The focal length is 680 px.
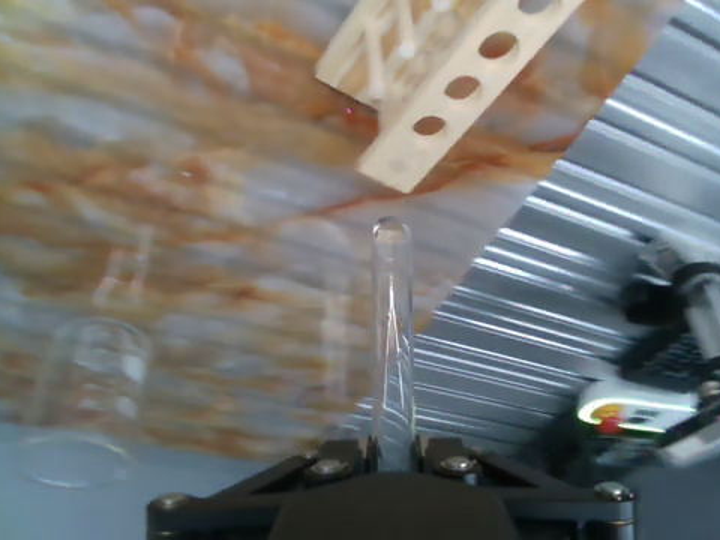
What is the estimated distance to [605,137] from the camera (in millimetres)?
483

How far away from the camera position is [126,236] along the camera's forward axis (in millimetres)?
542

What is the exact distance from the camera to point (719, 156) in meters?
0.500

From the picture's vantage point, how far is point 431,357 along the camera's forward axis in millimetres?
691

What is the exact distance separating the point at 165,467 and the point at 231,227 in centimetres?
43.9

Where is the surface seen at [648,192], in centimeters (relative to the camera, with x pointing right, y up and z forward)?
(23.0, 6.2, 52.6)

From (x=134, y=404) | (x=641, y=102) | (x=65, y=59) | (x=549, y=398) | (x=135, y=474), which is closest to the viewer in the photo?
(x=65, y=59)

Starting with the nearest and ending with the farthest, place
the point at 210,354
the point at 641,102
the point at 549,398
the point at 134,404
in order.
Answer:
1. the point at 641,102
2. the point at 134,404
3. the point at 210,354
4. the point at 549,398

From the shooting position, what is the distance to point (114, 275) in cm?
57.5

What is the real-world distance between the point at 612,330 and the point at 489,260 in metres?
0.183

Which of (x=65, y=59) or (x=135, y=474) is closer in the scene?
(x=65, y=59)

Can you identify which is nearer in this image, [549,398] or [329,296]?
[329,296]

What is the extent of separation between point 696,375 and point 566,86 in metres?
0.410

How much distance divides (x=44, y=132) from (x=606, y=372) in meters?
0.585

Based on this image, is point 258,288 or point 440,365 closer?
point 258,288

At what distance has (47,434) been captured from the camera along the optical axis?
0.536 m

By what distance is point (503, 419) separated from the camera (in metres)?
0.801

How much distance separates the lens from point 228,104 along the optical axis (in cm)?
45.2

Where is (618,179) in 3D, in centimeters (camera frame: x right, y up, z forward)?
(20.1, 7.1, 51.6)

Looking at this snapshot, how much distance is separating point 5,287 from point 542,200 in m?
0.443

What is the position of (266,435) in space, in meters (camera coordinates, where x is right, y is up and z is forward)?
(-0.108, -0.192, 0.797)

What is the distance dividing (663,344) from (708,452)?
222 millimetres

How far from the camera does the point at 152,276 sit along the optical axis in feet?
1.897
